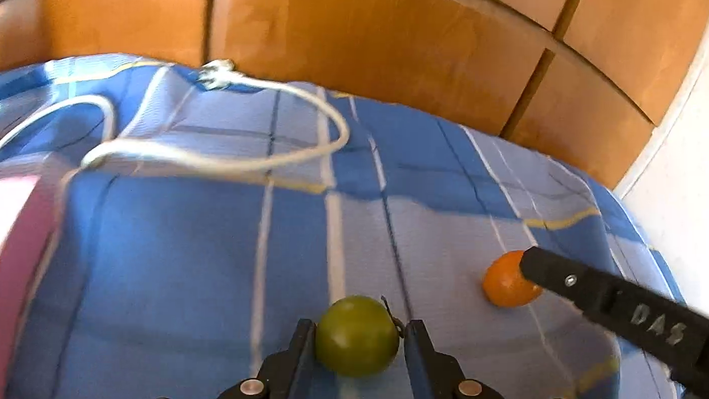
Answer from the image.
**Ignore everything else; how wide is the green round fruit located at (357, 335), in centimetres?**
around 3.1 centimetres

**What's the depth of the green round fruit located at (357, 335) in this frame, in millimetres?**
around 102 millimetres

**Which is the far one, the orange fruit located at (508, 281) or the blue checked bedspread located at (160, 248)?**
the orange fruit

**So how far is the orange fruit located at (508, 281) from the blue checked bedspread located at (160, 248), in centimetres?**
around 18.5 centimetres

